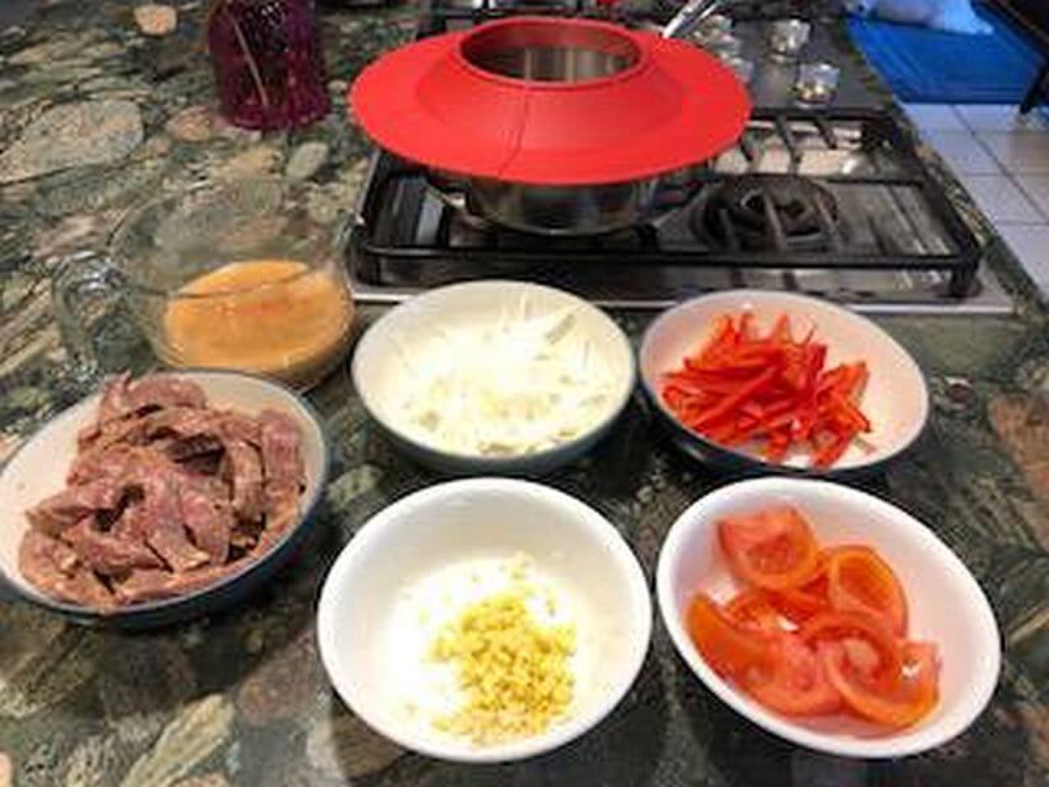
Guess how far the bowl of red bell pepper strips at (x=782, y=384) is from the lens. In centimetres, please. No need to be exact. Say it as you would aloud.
seventy-three centimetres
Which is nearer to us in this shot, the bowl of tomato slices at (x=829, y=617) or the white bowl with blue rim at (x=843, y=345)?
the bowl of tomato slices
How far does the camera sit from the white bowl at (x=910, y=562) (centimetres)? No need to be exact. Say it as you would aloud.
sixty-four centimetres
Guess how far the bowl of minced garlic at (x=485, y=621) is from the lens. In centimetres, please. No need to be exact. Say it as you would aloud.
sixty-four centimetres
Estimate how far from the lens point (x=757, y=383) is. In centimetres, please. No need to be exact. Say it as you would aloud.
seventy-three centimetres
